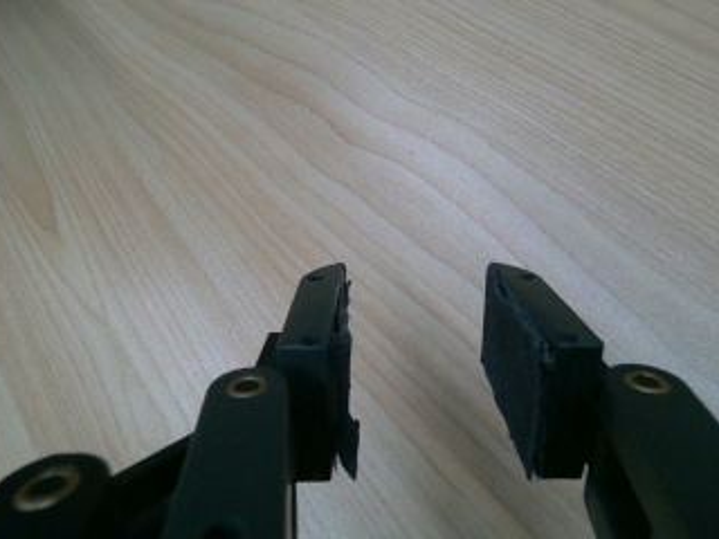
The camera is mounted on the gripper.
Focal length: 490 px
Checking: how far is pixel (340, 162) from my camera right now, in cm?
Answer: Around 17.7 centimeters.
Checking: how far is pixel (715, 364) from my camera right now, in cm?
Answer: Around 12.5 centimeters.
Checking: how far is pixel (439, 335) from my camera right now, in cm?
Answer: Around 14.4 centimeters.
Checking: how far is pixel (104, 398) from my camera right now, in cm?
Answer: Around 15.9 centimeters.
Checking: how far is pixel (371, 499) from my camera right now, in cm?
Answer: Around 12.9 centimeters.
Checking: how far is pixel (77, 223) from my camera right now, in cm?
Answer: Around 19.2 centimeters.
